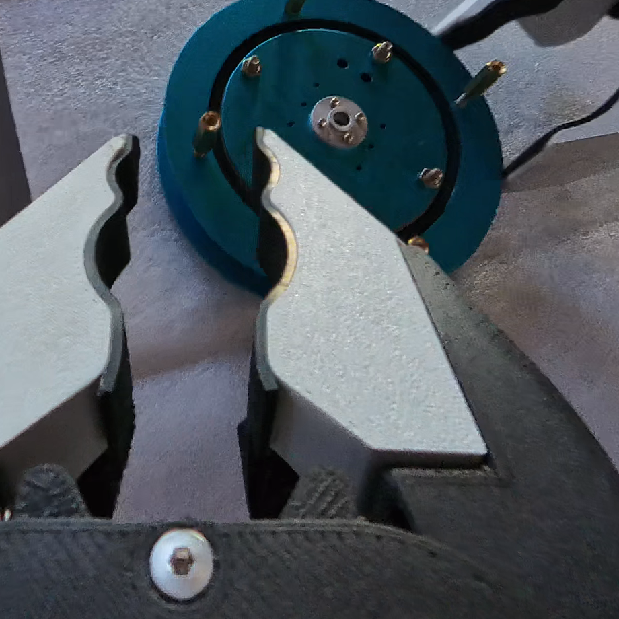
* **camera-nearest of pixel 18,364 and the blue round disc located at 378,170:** pixel 18,364
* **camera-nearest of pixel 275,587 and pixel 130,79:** pixel 275,587
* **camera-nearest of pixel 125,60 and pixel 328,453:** pixel 328,453
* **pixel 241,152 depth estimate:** 17.0 centimetres
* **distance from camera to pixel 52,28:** 18.0 centimetres
